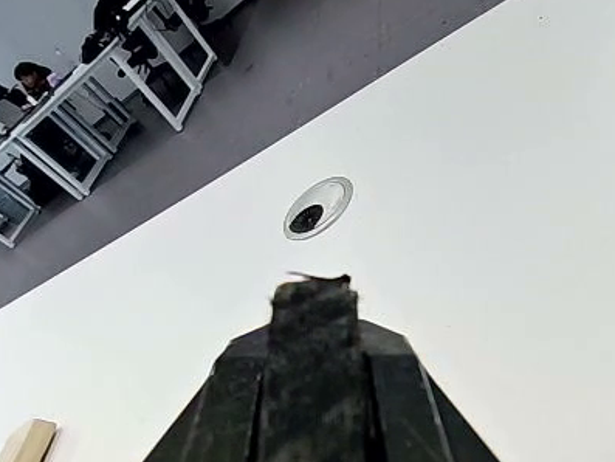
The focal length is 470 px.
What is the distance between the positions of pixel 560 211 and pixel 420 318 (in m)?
0.079

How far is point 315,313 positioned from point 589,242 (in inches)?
6.73

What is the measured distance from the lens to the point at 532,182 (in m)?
0.239

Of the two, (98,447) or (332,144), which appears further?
(332,144)

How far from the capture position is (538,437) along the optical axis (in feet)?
0.500

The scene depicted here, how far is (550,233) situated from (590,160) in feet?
0.146

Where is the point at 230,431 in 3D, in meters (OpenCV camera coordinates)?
(-0.011, 0.028, 0.062)

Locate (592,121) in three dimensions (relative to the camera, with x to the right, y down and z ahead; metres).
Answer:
(0.142, -0.053, 0.242)

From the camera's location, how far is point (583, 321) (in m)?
0.173

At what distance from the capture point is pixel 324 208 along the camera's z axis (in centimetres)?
33.9

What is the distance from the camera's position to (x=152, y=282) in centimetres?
42.9

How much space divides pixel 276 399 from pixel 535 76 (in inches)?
11.55

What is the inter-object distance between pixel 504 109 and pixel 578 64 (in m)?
0.043

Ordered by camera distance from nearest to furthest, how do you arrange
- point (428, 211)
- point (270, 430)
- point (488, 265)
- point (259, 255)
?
point (270, 430), point (488, 265), point (428, 211), point (259, 255)

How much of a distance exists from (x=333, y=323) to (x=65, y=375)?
419mm

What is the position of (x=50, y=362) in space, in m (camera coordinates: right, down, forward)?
(-0.250, 0.127, 0.451)

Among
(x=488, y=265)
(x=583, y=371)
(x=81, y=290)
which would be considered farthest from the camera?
(x=81, y=290)

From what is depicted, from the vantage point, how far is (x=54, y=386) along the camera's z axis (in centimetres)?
40.7

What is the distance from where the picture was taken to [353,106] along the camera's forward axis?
414 mm

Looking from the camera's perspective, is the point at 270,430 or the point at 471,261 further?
the point at 471,261

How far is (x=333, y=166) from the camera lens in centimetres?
36.9

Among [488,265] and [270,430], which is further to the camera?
[488,265]

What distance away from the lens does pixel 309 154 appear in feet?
1.336
